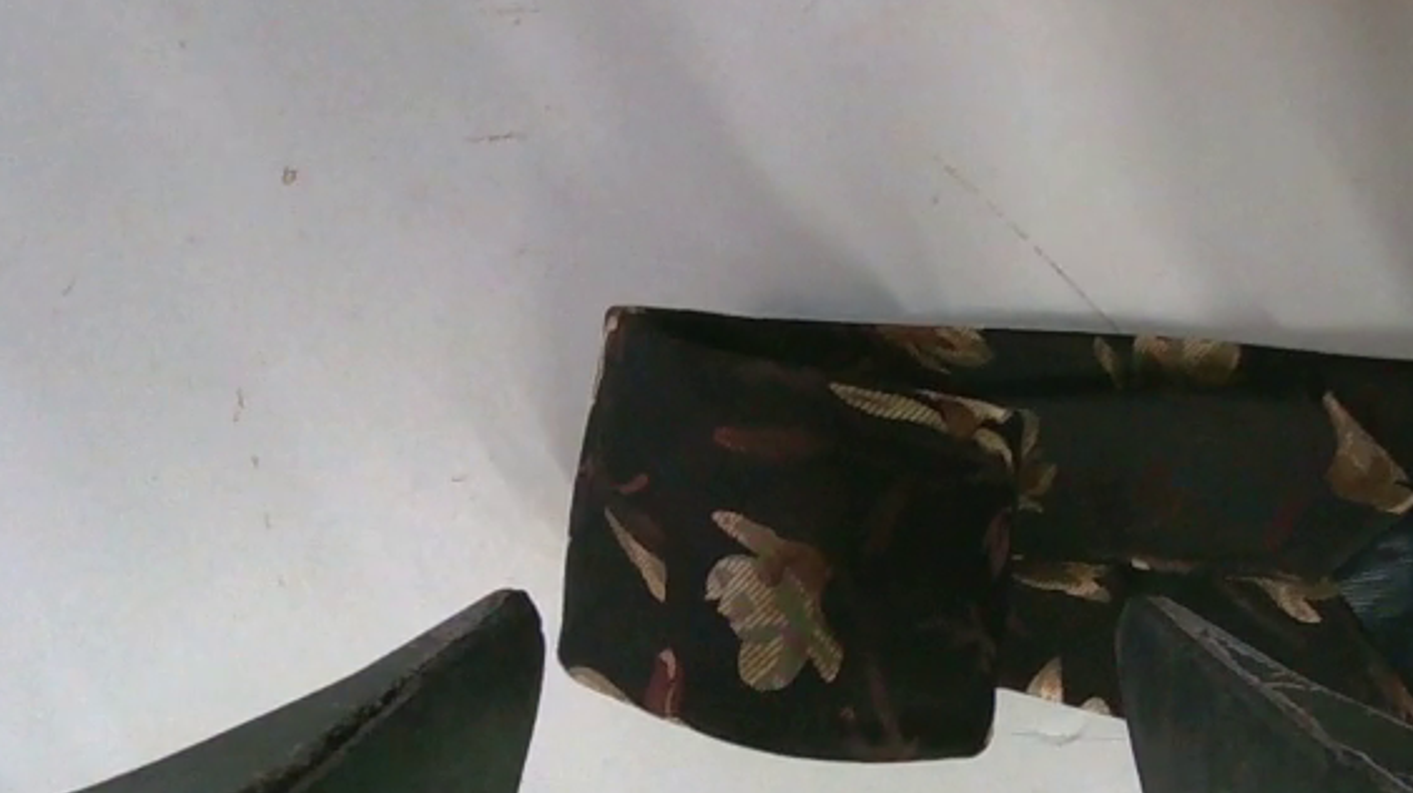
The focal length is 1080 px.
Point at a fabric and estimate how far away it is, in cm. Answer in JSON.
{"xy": [887, 500], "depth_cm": 15.9}
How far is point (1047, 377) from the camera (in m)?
0.21
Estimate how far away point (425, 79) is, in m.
0.25
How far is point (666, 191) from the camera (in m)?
0.24
